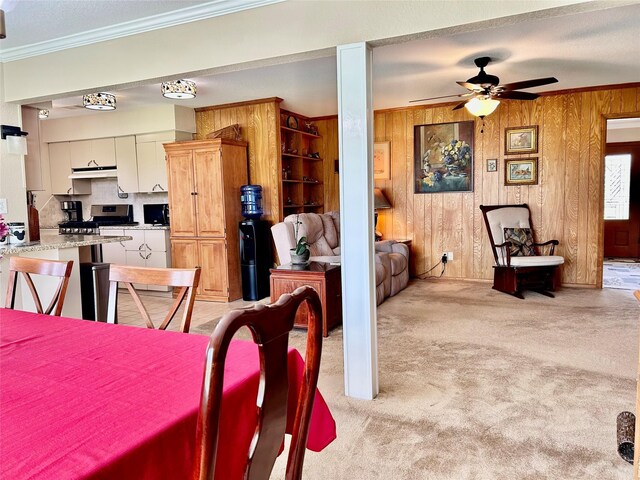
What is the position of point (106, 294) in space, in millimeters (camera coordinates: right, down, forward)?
(-1803, 460, 3859)

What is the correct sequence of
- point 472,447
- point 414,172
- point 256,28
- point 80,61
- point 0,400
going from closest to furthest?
1. point 0,400
2. point 472,447
3. point 256,28
4. point 80,61
5. point 414,172

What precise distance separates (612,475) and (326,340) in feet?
7.34

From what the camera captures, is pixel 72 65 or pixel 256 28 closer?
pixel 256 28

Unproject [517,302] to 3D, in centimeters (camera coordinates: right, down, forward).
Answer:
(216, 68, 499)

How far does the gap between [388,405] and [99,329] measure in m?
1.64

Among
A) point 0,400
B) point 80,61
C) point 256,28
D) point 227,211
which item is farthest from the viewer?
point 227,211

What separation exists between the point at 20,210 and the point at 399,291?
4037 millimetres

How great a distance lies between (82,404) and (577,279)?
19.8 ft

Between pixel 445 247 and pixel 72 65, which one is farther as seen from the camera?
pixel 445 247

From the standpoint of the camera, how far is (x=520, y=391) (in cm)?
274

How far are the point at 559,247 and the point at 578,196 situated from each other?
67cm

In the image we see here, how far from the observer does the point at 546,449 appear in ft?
6.95

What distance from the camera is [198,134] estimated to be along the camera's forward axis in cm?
622

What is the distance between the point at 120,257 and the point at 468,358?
186 inches

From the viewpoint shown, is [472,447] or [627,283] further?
[627,283]

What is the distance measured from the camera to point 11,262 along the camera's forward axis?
7.25 ft

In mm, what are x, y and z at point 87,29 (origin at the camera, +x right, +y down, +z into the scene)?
(-1636, -1481, 3215)

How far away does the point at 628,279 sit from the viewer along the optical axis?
6246 mm

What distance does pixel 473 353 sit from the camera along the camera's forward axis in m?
3.42

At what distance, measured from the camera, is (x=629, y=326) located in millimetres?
4004

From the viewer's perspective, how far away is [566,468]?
1965 millimetres

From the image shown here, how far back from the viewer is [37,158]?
4.07 metres
